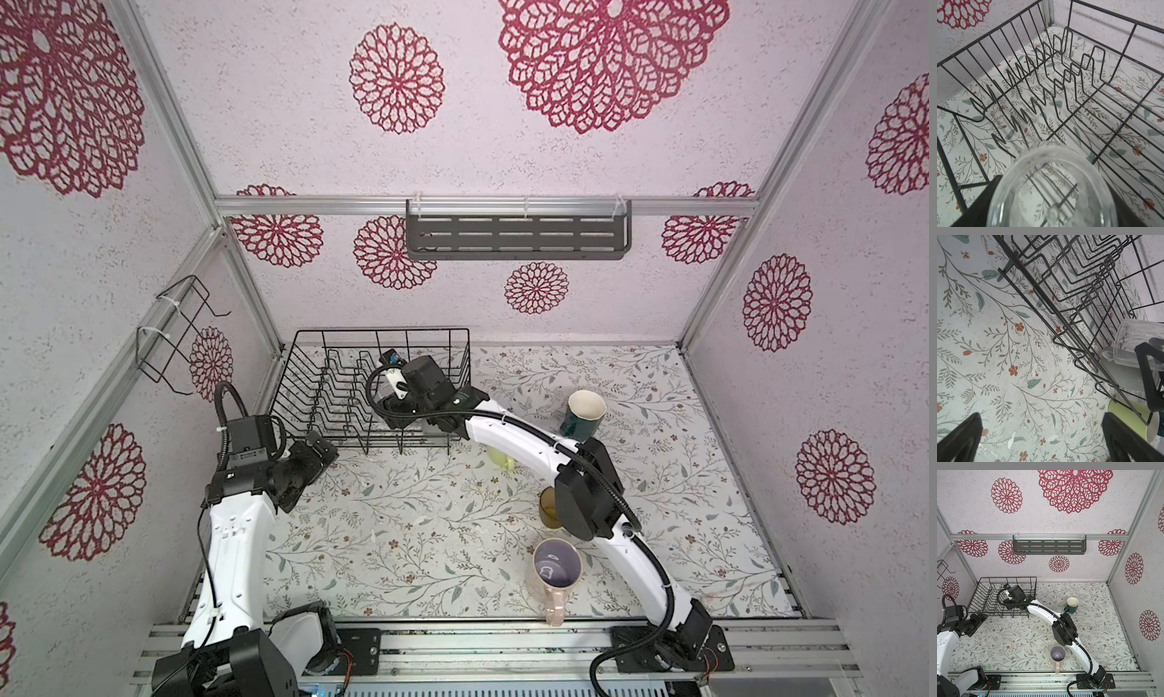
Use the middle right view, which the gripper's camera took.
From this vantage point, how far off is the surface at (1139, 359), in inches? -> 7.1 inches.
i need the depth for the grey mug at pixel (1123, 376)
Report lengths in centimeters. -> 28.7 centimeters or so.
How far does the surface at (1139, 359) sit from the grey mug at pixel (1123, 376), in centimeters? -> Just about 12.2 centimeters.
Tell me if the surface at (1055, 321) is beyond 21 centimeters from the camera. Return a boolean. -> True
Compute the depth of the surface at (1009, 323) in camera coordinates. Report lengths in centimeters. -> Close to 22.0 centimeters.
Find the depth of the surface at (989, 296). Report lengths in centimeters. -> Roughly 20.0 centimeters.
